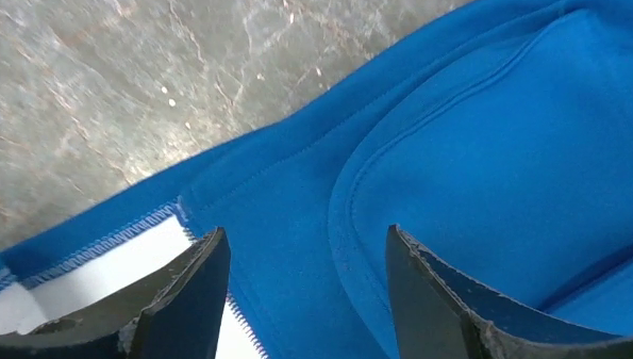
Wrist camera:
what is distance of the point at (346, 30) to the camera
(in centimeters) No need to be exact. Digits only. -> 23
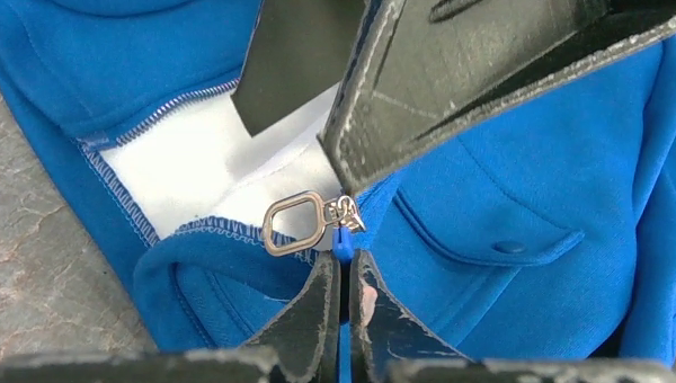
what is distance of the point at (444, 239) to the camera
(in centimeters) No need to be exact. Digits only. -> 26
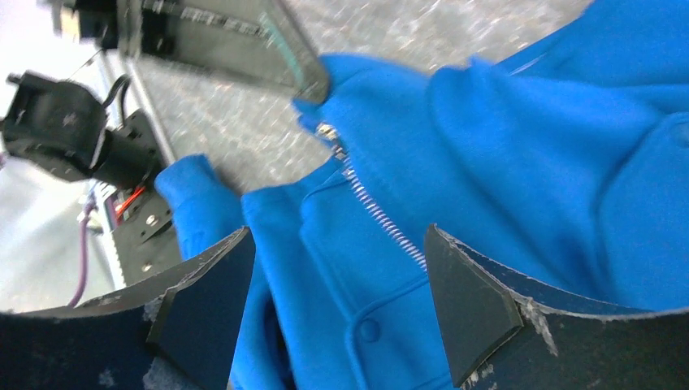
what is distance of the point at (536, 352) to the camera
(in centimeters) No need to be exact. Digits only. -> 6
